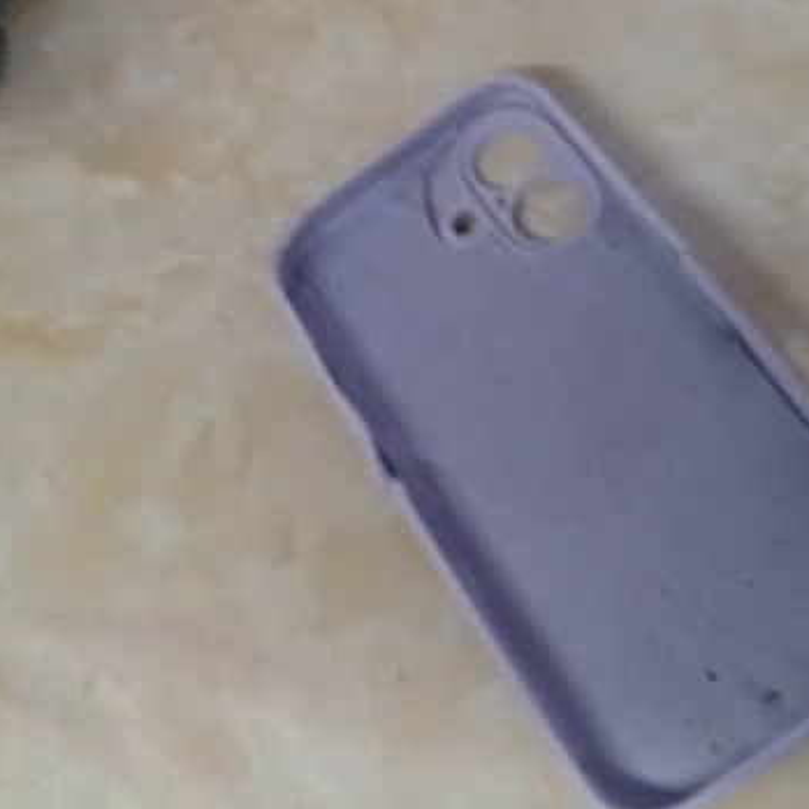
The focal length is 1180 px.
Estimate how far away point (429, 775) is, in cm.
21.9
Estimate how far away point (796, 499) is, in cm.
21.3
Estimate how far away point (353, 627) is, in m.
0.236
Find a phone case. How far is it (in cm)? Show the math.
Location: (682, 559)
Endpoints: (438, 561), (755, 330)
Apparent size = √((755 − 438)² + (561 − 330)²) = 392 px
True size ≈ 7.6 cm
Distance = focal length × true size / apparent size = 1180 × 7.6 / 392 = 22.9 cm
